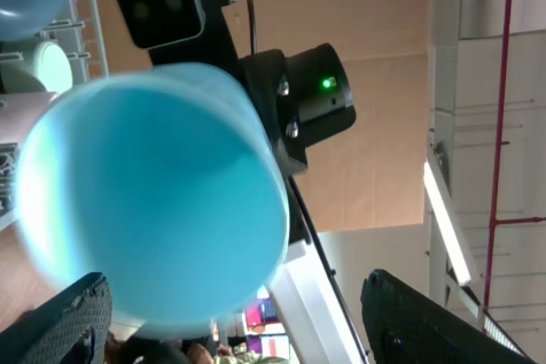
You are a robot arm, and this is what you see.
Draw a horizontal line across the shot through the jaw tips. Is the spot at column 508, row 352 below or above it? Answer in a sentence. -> In the shot, the spot at column 508, row 352 is below the jaw tips.
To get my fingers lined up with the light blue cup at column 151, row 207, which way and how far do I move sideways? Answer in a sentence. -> The left/right displacement of the light blue cup at column 151, row 207 relative to the tool tip is 31 mm to the left.
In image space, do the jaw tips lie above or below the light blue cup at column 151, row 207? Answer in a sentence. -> In the picture, the jaw tips are below the light blue cup at column 151, row 207.
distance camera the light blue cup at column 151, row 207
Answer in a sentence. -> Measured from the camera, the light blue cup at column 151, row 207 is 140 mm away.
